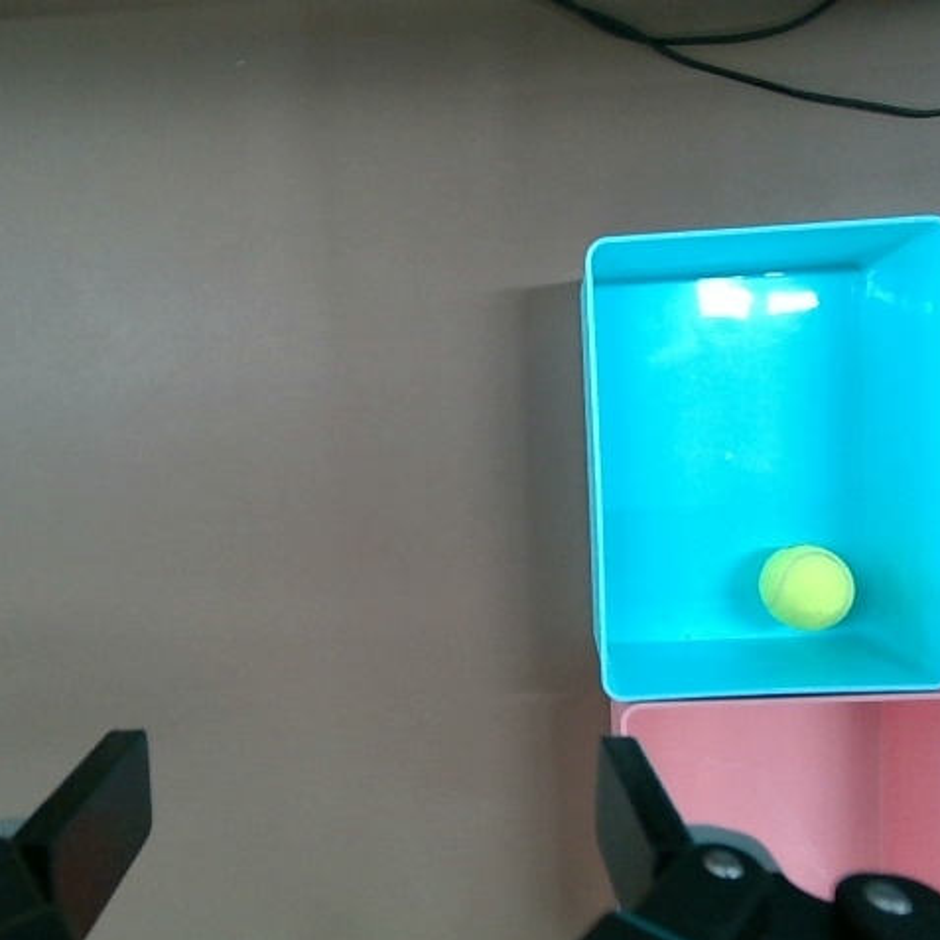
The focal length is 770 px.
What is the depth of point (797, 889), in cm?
10.8
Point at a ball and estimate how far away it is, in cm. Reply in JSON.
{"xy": [805, 582], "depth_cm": 56.6}
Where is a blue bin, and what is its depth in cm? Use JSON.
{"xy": [769, 373], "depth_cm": 61.1}
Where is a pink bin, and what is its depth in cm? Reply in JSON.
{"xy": [844, 783], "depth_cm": 62.8}
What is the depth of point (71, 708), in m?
0.666
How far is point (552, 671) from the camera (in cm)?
63.8
